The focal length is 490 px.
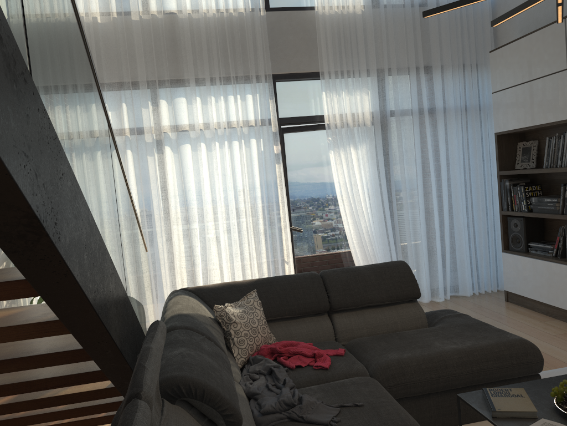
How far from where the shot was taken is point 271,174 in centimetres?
477

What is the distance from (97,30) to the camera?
454 centimetres

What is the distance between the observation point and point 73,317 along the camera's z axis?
133cm

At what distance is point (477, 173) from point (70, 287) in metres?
4.79

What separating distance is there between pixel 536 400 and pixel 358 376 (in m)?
0.81

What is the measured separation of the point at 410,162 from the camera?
5.04m

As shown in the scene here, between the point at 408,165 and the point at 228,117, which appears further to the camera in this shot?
the point at 408,165

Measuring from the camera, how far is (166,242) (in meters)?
4.66

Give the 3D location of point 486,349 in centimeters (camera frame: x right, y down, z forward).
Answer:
(111, 75, 268)

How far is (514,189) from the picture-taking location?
4694mm

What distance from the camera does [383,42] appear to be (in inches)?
192

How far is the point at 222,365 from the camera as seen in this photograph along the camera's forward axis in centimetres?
212

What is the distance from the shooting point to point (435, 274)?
5.13 metres

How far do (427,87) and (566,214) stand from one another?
1933mm

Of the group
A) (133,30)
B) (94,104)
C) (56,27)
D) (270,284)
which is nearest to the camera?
(56,27)

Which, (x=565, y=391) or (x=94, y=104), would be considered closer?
(x=94, y=104)

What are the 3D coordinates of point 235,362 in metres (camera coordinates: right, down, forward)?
(-0.27, 0.83, 2.72)

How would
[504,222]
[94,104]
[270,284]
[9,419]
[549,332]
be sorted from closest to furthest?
[94,104] → [9,419] → [270,284] → [549,332] → [504,222]

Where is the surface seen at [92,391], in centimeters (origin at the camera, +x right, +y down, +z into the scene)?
(-89, 83, 229)

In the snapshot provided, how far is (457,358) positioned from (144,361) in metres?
1.94

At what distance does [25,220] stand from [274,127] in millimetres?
3971

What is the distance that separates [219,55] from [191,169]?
1.11 m

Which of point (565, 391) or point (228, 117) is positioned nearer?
point (565, 391)
